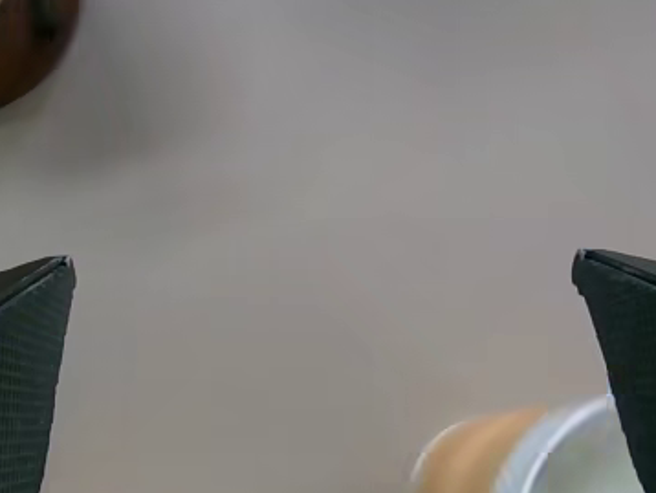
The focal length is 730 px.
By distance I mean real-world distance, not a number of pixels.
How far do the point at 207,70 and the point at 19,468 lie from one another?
196 mm

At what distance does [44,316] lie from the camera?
0.090 meters

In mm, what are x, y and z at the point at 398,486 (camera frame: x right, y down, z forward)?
(23, 80, 252)

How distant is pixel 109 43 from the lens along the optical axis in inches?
9.61

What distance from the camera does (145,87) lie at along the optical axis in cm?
24.6

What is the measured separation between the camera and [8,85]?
23.5cm

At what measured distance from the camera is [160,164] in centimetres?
24.3

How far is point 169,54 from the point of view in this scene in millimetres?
251

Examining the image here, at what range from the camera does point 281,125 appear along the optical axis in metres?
0.261

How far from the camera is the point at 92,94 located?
0.240m

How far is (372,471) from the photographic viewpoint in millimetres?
250

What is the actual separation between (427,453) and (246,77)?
0.146m

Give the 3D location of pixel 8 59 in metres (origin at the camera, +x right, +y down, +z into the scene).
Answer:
(-0.110, -0.065, 0.235)

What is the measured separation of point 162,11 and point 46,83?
50 millimetres

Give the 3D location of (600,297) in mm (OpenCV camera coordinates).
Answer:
(37, 7, 104)
